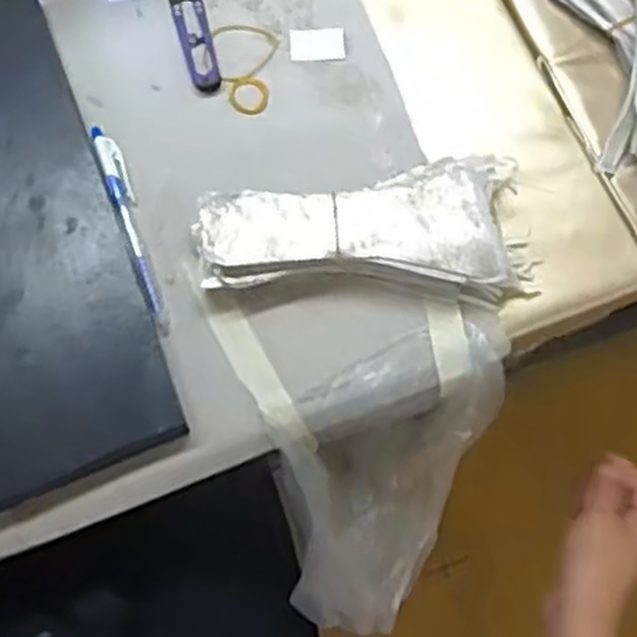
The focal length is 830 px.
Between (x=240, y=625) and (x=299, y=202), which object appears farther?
(x=240, y=625)

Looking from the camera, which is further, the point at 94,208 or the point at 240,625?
the point at 240,625

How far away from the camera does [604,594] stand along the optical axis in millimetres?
569

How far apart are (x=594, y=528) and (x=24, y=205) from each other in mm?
427

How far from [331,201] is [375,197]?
0.084ft

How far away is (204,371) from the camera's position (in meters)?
0.49

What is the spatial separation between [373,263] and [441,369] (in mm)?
73

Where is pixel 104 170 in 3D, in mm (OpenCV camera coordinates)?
(-132, -92, 502)

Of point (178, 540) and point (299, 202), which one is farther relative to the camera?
point (178, 540)

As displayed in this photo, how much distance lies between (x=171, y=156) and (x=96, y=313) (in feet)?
0.37

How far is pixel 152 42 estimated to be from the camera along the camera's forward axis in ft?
1.74

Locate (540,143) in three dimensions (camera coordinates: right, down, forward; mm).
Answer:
(142, -113, 520)

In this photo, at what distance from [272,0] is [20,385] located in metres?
0.29

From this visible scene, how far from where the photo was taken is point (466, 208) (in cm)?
47.7

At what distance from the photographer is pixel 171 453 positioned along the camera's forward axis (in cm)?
48.1

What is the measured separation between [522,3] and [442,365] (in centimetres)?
26.8

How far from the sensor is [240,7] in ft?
1.78

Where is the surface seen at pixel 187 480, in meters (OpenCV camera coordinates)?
(-0.073, 0.086, 0.489)

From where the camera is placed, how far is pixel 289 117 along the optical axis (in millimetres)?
528

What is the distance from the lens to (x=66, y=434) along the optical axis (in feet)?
1.51

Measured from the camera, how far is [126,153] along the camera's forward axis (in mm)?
516
